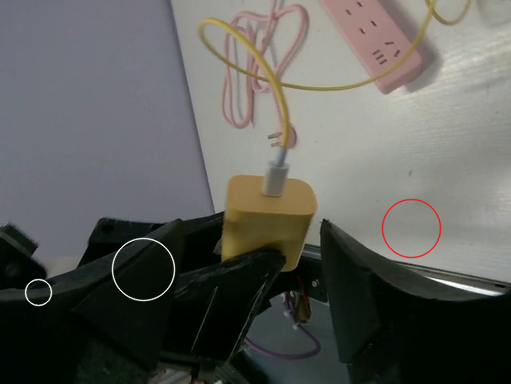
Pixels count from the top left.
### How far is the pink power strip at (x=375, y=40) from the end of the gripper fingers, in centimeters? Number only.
26.6

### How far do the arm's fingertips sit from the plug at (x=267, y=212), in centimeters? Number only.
1.5

